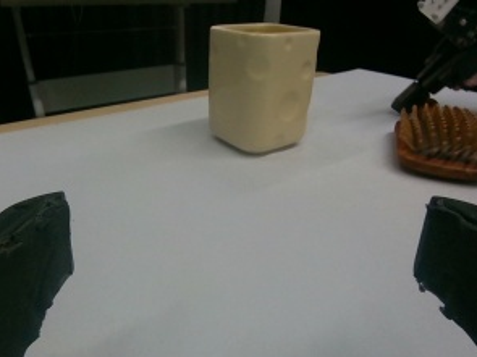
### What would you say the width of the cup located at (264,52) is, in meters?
About 0.099m

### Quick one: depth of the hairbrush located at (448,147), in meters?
About 0.301m

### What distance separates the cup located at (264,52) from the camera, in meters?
About 0.293m

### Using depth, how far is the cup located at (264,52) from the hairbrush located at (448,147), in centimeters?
About 17.9cm

